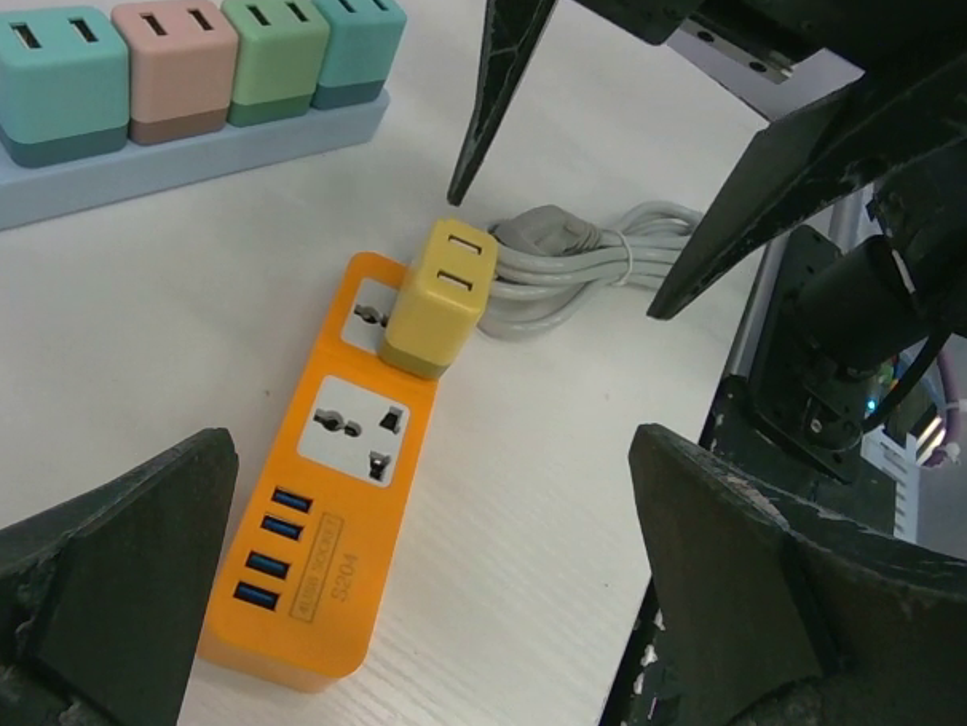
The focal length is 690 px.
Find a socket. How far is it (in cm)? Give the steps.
Location: (353, 431)
Edges: (313, 414), (401, 449)
Span in pixels = √((401 - 313)² + (449 - 414)²) = 95 px
Real span ≈ 3.3 cm
Depth = focal length × real span / span in pixels = 690 × 3.3 / 95 = 24.0 cm
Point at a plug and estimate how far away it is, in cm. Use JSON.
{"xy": [51, 50], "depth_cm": 21.8}
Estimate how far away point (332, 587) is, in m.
0.208
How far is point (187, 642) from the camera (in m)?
0.120
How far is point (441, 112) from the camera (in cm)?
40.1
